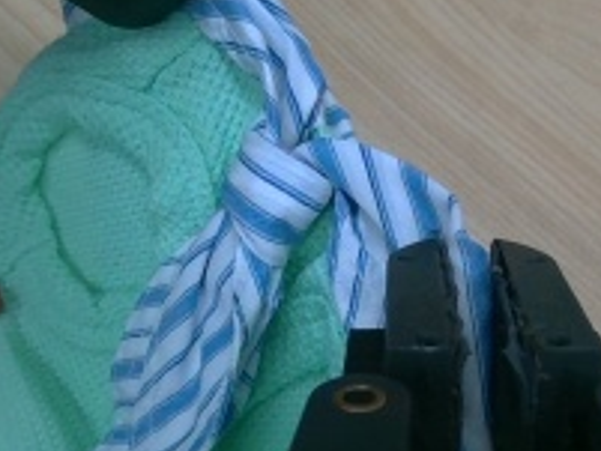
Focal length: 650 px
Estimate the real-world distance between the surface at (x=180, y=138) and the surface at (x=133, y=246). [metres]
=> 0.020 meters
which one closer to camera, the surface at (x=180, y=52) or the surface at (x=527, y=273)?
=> The surface at (x=527, y=273)
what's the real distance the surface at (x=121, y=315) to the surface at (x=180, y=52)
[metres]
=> 0.047 meters
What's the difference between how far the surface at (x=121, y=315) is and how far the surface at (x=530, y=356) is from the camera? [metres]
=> 0.043 meters
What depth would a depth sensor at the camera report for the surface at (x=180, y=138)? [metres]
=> 0.115 meters
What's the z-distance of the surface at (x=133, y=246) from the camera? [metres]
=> 0.112 meters
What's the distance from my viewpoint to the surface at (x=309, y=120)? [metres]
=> 0.113 meters
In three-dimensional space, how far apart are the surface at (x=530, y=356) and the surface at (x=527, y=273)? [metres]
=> 0.017 meters
